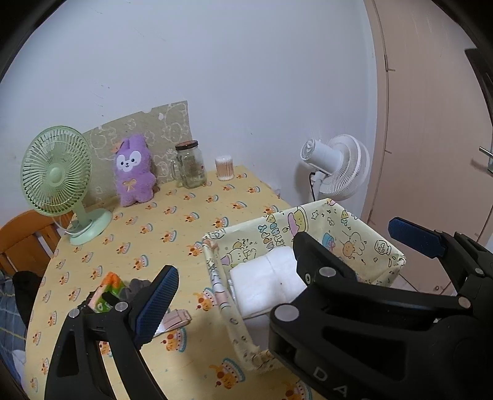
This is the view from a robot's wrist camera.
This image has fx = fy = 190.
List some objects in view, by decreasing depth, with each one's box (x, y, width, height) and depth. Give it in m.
white fan: [300, 134, 70, 67]; 0.659 m
cotton swab container: [215, 155, 19, 26]; 0.579 m
glass mason jar: [171, 140, 35, 49]; 0.545 m
purple plush toy: [114, 134, 42, 73]; 0.495 m
orange and green packet: [88, 272, 37, 41]; 0.219 m
white folded cloth: [230, 247, 76, 72]; 0.207 m
gray cloth: [119, 278, 32, 24]; 0.206 m
cartoon fabric storage basket: [202, 199, 203, 173]; 0.197 m

